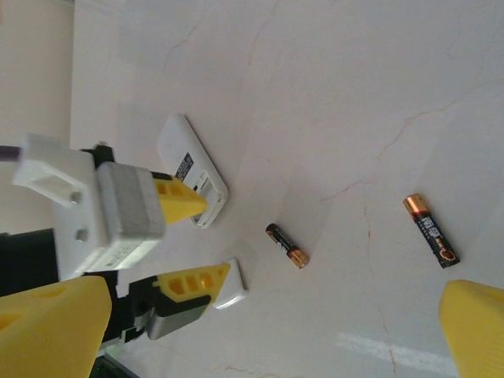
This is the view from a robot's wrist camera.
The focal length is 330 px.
Should an alarm that triggers when the dark battery at (419, 211) is left of the gripper in the camera view stay silent? -> Yes
Is a leftward sweep from the image centre the one that risks meeting the dark battery at (419, 211)? -> No
